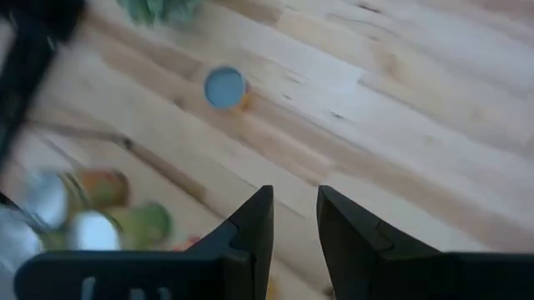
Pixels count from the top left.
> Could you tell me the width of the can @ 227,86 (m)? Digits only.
0.070
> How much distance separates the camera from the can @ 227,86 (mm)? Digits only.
400
